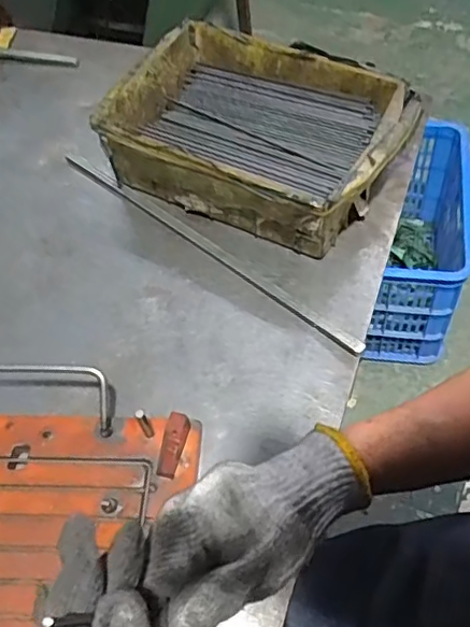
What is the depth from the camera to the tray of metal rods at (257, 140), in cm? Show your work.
Edge pixels: (118, 83), (378, 180)
True size across the view ~ 26.4 cm
Size in the image = sqrt((378 - 118)**2 + (180 - 83)**2) = 278 px
Focal length ~ 620 px
Depth = focal length * true size / size in the image = 620 * 26.4 / 278 = 58.9 cm
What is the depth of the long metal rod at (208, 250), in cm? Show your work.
Edge pixels: (68, 156), (363, 351)
True size across the view ~ 32.1 cm
Size in the image = sqrt((363 - 68)**2 + (351 - 156)**2) = 354 px
Depth = focal length * true size / size in the image = 620 * 32.1 / 354 = 56.2 cm
